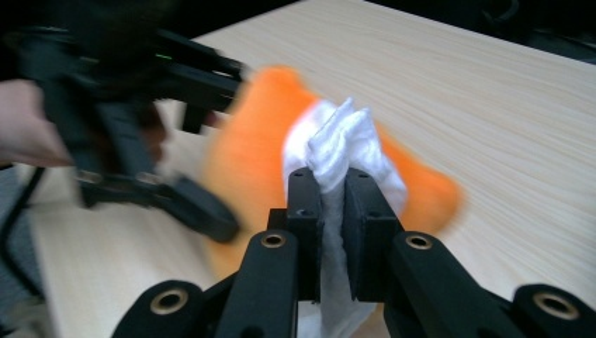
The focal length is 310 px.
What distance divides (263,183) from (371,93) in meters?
0.29

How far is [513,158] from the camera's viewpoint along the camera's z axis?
0.916 ft

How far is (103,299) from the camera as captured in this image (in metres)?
0.21

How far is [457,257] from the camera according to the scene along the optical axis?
0.714ft

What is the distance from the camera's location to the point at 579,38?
5.575 ft

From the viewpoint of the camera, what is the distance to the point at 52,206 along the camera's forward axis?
0.28 metres

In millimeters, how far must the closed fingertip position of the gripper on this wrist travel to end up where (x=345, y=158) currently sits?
16

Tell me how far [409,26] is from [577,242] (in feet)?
1.30

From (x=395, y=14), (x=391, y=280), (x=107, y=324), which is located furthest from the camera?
(x=395, y=14)

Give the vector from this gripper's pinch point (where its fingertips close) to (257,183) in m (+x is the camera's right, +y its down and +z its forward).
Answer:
(-0.023, -0.001, 0.000)

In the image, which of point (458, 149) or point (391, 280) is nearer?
point (391, 280)

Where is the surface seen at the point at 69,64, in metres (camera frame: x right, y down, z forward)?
(-0.106, -0.048, 0.141)

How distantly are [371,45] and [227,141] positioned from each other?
0.39 metres

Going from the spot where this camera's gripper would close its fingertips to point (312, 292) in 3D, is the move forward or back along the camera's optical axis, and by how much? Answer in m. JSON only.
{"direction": "back", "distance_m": 0.037}

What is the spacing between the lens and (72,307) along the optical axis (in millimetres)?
210

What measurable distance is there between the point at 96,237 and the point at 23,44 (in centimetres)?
16.4

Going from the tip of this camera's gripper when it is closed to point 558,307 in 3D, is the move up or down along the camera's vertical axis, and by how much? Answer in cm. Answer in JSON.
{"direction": "down", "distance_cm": 1.7}

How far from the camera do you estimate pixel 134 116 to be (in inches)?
6.32

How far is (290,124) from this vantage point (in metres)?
0.12

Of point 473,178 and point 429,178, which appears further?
point 473,178

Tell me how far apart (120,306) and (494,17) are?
6.038ft

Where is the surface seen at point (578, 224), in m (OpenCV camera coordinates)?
(0.211, 0.042, 0.229)

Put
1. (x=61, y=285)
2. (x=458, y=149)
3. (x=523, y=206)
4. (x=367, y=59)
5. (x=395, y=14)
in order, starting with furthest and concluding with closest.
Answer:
(x=395, y=14) > (x=367, y=59) > (x=458, y=149) > (x=523, y=206) > (x=61, y=285)

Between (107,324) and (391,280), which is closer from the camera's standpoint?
(391,280)

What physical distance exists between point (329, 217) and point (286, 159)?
26 mm

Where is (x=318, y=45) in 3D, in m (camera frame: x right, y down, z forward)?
(0.032, -0.188, 0.468)

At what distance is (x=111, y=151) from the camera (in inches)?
5.68
